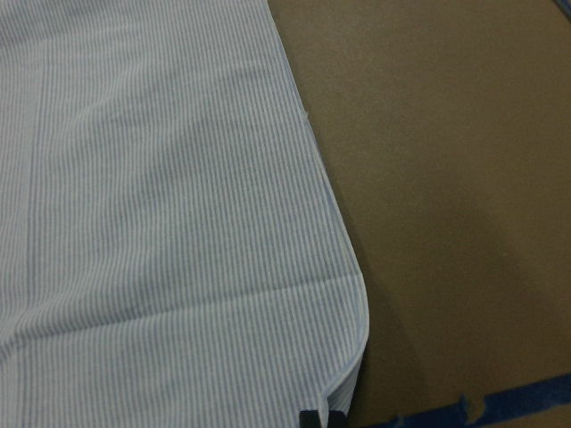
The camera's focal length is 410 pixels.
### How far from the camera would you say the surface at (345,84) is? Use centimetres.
25.7

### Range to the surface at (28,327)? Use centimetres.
21.5

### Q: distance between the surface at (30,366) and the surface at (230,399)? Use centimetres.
10.8

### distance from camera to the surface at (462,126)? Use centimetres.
23.2

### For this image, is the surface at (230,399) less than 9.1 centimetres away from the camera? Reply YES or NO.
NO.

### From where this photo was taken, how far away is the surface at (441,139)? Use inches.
9.1

